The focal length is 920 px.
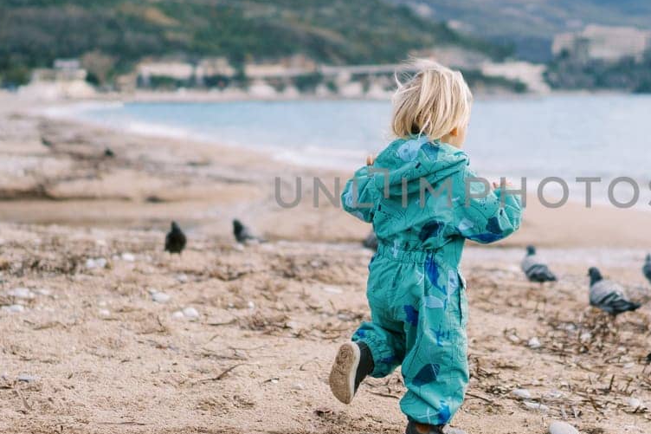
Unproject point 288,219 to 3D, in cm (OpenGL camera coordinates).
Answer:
(-61, -4, -1639)

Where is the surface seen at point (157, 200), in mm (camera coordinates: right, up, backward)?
(-3147, 322, -18284)

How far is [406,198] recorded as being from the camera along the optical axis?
15.1 feet

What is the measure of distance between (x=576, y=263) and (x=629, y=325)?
529 centimetres

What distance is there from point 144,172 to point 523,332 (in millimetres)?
15161

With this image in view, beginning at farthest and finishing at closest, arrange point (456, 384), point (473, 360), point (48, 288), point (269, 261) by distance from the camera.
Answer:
point (269, 261), point (48, 288), point (473, 360), point (456, 384)

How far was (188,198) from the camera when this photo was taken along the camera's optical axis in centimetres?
1851

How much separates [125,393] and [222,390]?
530 mm

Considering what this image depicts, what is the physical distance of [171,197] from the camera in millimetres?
18497

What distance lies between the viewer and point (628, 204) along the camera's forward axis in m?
21.1

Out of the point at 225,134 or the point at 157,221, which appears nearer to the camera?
the point at 157,221

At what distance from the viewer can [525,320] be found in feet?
26.8

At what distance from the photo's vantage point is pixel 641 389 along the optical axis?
6090mm

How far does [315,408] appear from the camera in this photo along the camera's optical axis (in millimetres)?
5257

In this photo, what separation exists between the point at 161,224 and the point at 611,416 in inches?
423

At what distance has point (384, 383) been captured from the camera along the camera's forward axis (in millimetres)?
5885

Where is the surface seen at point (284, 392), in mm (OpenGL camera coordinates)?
(-227, -1025, -5518)

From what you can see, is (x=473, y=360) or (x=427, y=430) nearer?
(x=427, y=430)

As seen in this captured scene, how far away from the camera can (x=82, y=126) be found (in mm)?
44351

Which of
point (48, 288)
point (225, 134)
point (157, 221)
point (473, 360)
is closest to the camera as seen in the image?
point (473, 360)

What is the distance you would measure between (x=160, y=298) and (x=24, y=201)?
1003 centimetres

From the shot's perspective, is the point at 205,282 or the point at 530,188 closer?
the point at 205,282

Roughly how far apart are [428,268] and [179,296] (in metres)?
3.91
